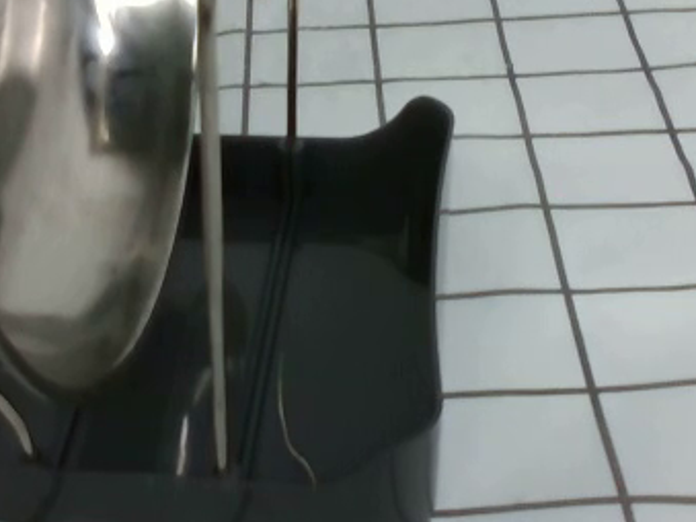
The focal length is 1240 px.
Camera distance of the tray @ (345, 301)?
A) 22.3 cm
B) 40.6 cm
B) 40.6 cm

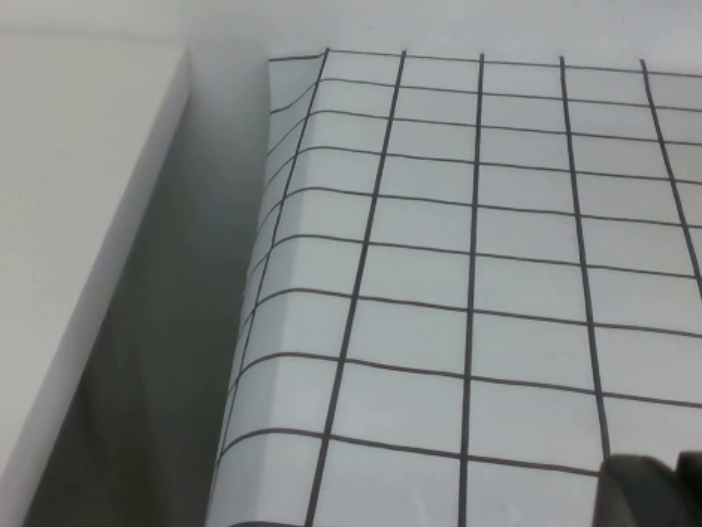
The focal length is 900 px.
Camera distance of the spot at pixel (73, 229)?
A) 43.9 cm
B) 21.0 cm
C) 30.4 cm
A) 43.9 cm

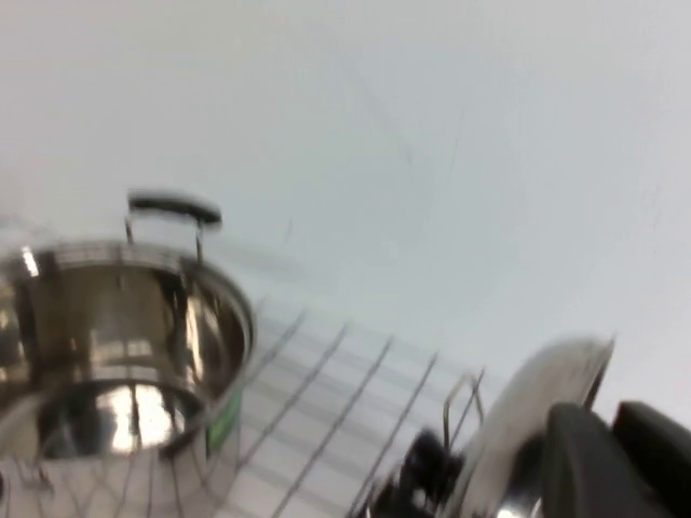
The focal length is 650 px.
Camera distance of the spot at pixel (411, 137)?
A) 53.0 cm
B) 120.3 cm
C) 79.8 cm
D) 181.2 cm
A) 53.0 cm

